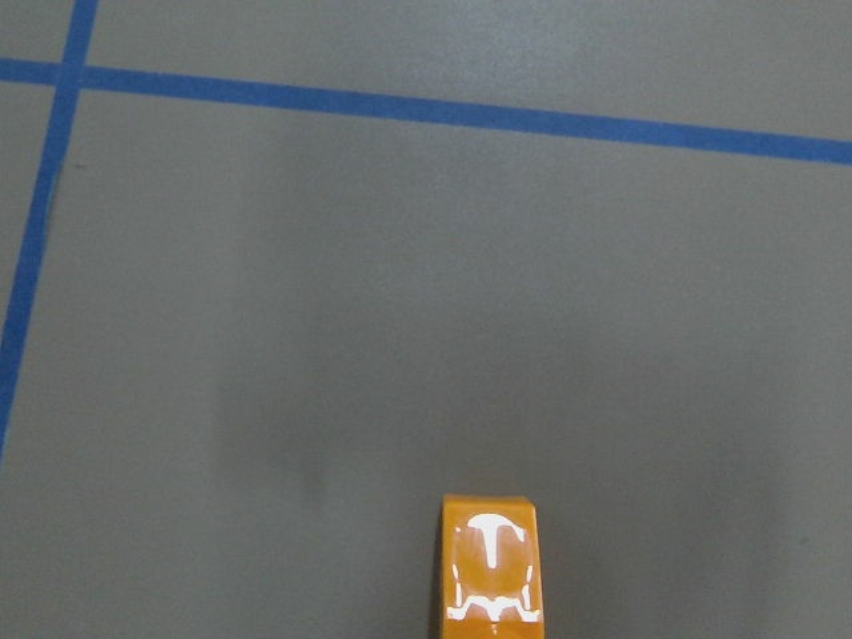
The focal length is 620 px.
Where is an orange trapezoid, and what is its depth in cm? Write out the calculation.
Location: (494, 569)
Edge pixels: (439, 567), (539, 567)
Size in pixels = 539 - 439 = 100 px
Real size ≈ 3.2 cm
Depth = focal length × real size / size in pixels = 620 × 3.2 / 100 = 19.8 cm
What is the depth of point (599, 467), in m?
0.230
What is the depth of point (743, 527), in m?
0.227
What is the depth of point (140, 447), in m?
0.231
